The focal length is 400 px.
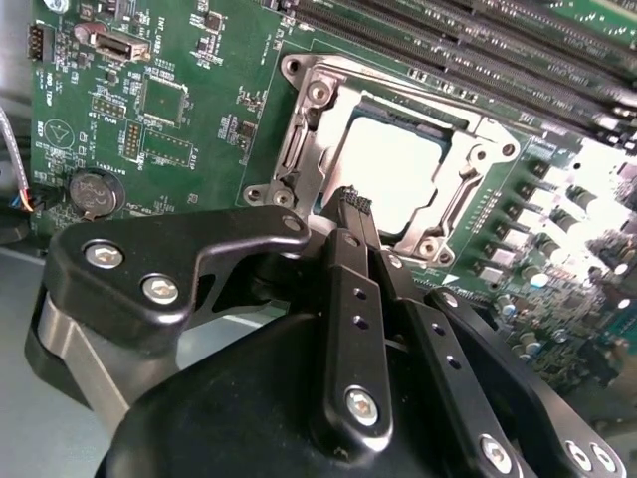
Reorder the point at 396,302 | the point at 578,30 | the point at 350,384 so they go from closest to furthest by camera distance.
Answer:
1. the point at 350,384
2. the point at 396,302
3. the point at 578,30

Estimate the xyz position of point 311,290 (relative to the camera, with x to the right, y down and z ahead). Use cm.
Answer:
(-0.2, 1.5, 11.2)

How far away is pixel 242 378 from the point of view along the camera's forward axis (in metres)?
0.068

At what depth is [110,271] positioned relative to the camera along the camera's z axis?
0.070m

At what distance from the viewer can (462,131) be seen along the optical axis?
156 mm

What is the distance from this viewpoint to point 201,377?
6.5 cm

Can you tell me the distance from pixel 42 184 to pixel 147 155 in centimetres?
5.3

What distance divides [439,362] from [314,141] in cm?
10.1

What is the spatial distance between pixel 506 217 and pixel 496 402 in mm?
104

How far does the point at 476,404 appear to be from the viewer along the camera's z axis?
2.98 inches

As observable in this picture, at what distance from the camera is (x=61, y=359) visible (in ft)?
0.252

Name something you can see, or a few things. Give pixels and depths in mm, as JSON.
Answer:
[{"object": "cpu cover", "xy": [304, 148], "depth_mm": 160}, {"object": "coin battery", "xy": [93, 191], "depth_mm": 170}]

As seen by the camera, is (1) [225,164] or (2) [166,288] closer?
(2) [166,288]

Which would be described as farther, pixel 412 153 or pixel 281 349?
pixel 412 153

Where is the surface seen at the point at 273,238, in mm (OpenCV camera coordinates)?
(-12, 1, 105)

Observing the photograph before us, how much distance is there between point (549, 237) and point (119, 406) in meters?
0.187

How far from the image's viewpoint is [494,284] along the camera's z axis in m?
0.196

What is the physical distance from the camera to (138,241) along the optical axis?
8.0cm
